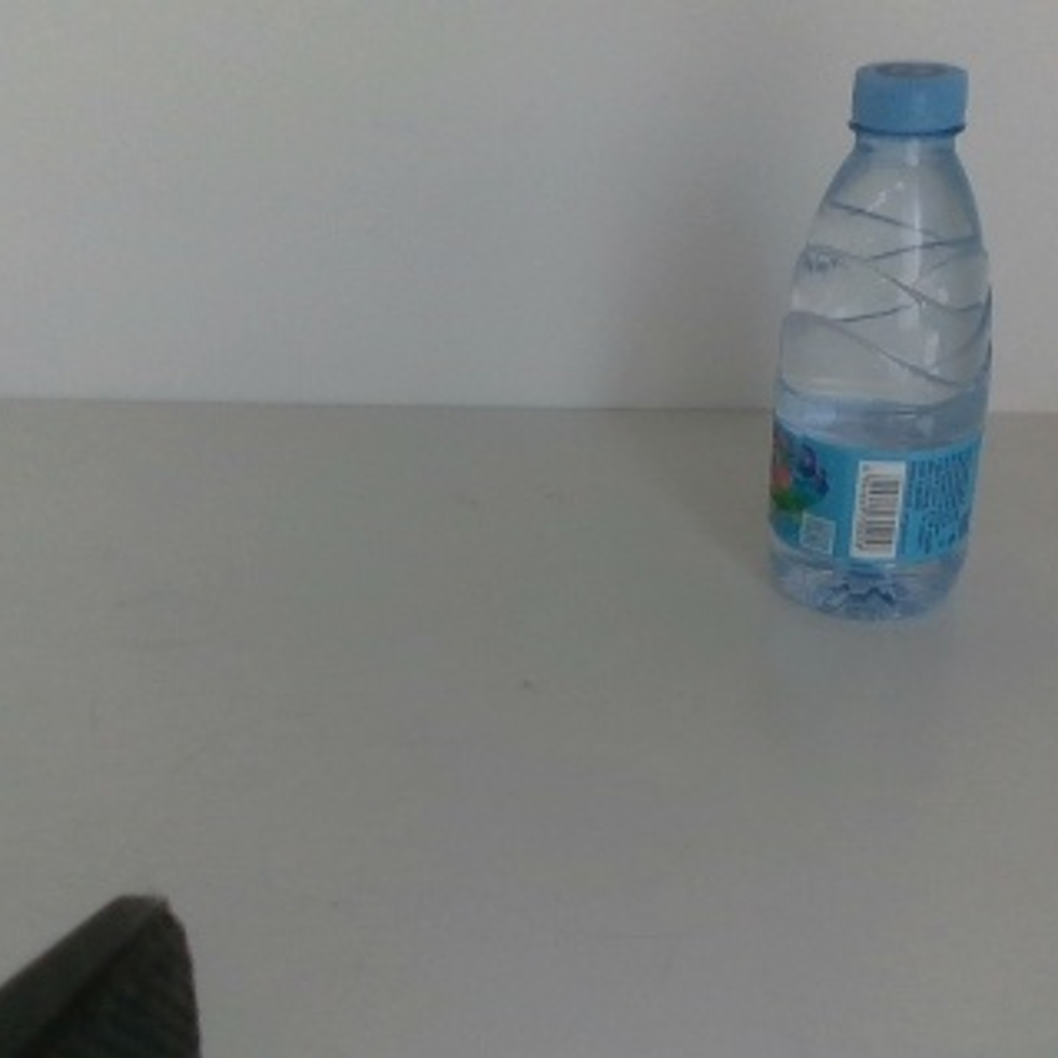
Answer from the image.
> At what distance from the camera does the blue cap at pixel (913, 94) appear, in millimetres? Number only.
416
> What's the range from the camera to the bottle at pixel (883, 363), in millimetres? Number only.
443
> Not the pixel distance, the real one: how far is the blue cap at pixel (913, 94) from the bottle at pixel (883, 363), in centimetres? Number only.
7.5
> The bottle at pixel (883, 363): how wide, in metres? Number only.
0.062
